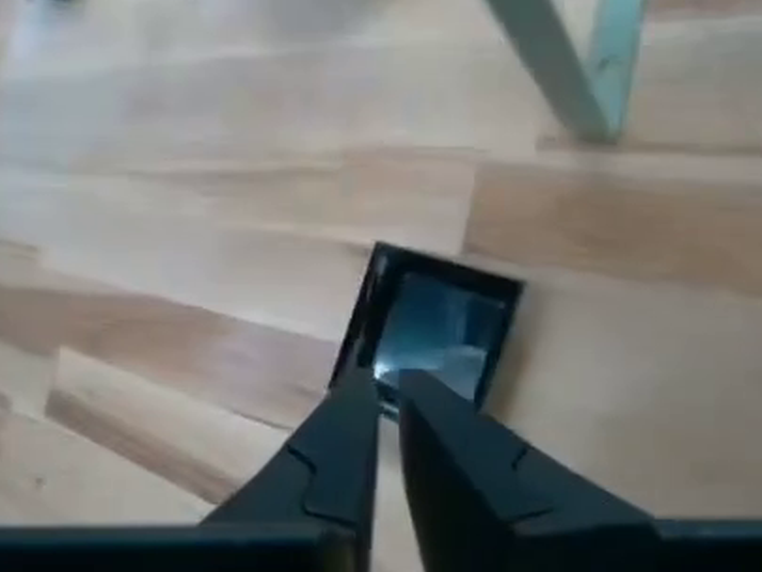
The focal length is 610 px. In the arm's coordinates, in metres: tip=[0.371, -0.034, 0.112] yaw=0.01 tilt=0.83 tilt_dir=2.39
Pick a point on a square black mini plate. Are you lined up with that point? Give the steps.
Square black mini plate: at (433, 307)
Where the gripper would land if lowered vertically: (595, 394)
Gap right in the picture: about -0.055 m
Gap up in the picture: about 0.034 m
Picture right, in the arm's axes = (cos(yaw), sin(yaw)) = (cos(0.01), sin(0.01)) = (1.000, 0.010)
Picture up, in the arm's axes = (-sin(yaw), cos(yaw)) = (-0.010, 1.000)
Move = gap right * picture right + gap up * picture up = -0.055 * (1.000, 0.010) + 0.034 * (-0.010, 1.000) = (-0.055, 0.033) m
Goal = tip + move = (0.371, -0.034) + (-0.055, 0.033) = (0.316, -0.001) m
Length of the move = sqrt((-0.055)^2 + 0.033^2) = 0.064 m
Lined up (within 0.02 m)? 0.064 >= 0.02, so no
